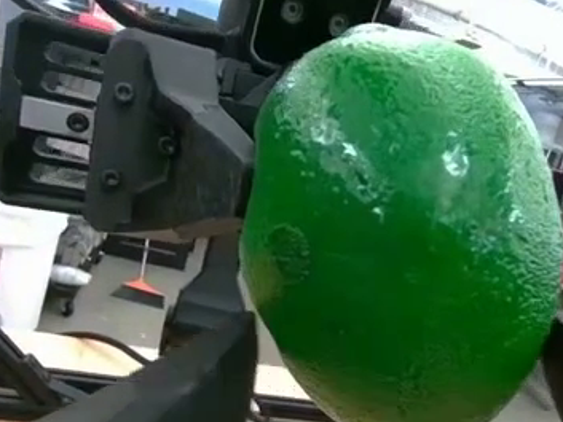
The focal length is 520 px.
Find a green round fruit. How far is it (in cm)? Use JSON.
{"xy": [401, 246], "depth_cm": 8.1}
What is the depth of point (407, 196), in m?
0.08
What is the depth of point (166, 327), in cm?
55.6
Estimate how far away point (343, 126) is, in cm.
8.5
